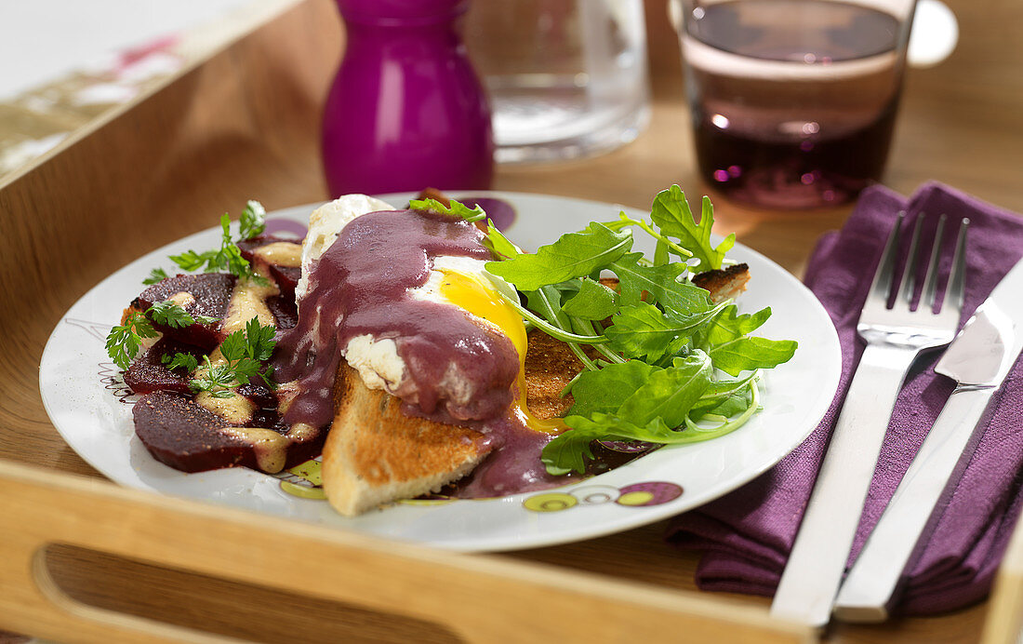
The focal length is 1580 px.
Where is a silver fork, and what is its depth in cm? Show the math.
Position in the image: (866, 422)
Edges: (795, 619), (942, 216)
Size in the image = √((942 − 795)² + (619 − 216)²) = 429 px
Real size ≈ 14.7 cm
Depth = focal length × real size / size in the image = 1580 × 14.7 / 429 = 54.1 cm
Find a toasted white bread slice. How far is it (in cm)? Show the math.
Position in the image: (439, 449)
Edges: (325, 479), (749, 276)
Size in the image = √((749 − 325)² + (479 − 276)²) = 470 px
Real size ≈ 15.3 cm
Depth = focal length × real size / size in the image = 1580 × 15.3 / 470 = 51.4 cm
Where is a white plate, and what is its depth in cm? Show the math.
Position in the image: (462, 524)
Edges: (51, 414), (818, 414)
Size in the image = 818 − 51 = 767 px
Real size ≈ 24.8 cm
Depth = focal length × real size / size in the image = 1580 × 24.8 / 767 = 51.1 cm
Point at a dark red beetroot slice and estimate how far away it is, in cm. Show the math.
Position in the image: (202, 436)
Edges: (136, 422), (312, 457)
Size in the image = √((312 − 136)² + (457 − 422)²) = 179 px
Real size ≈ 5.8 cm
Depth = focal length × real size / size in the image = 1580 × 5.8 / 179 = 51.2 cm
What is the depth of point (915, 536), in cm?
48.9
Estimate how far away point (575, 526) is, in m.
0.470
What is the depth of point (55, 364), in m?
0.553
